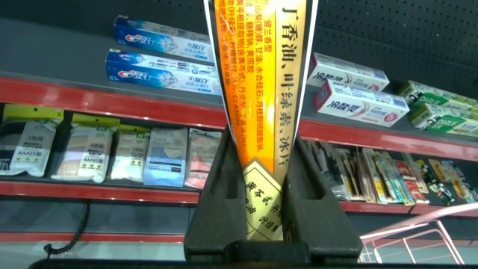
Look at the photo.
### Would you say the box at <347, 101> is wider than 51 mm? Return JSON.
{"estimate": true}

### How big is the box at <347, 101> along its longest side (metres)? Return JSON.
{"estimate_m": 0.193}

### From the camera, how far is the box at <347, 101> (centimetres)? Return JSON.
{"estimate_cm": 48.8}

